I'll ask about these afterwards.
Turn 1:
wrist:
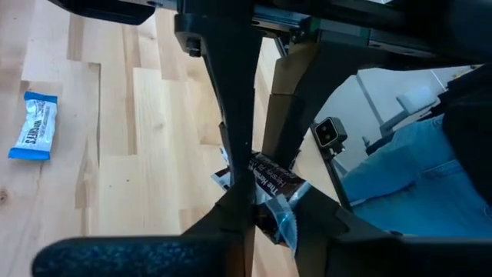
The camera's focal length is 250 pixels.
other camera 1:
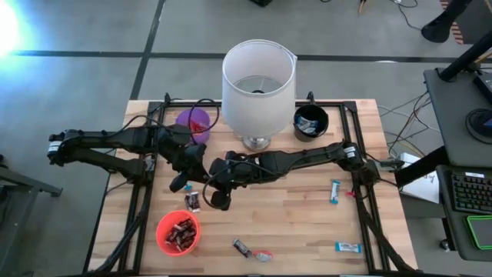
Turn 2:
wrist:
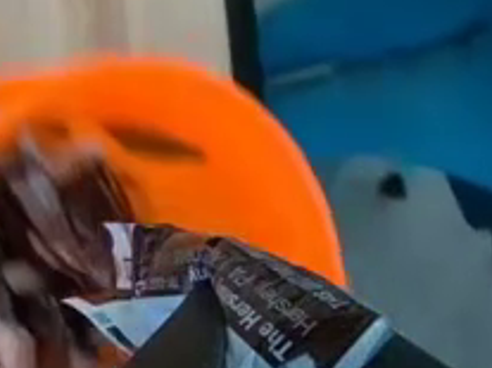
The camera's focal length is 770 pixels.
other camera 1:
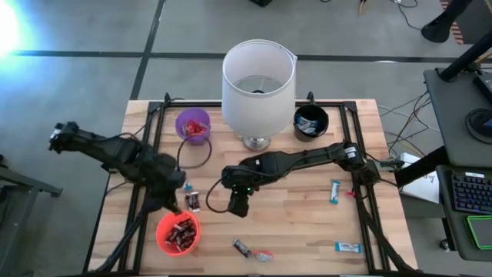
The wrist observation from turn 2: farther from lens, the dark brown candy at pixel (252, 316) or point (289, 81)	Point (289, 81).
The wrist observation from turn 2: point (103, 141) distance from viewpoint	271 millimeters.
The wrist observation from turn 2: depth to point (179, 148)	267 millimeters.
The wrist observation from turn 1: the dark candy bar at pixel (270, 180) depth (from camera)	97 millimeters.
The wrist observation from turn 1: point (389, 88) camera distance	2627 millimeters.
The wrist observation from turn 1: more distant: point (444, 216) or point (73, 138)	Point (444, 216).
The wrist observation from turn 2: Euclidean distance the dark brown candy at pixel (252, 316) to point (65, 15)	261 millimeters.
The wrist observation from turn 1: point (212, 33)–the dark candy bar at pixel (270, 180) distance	57 millimeters.
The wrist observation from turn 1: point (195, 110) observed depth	401 millimeters.
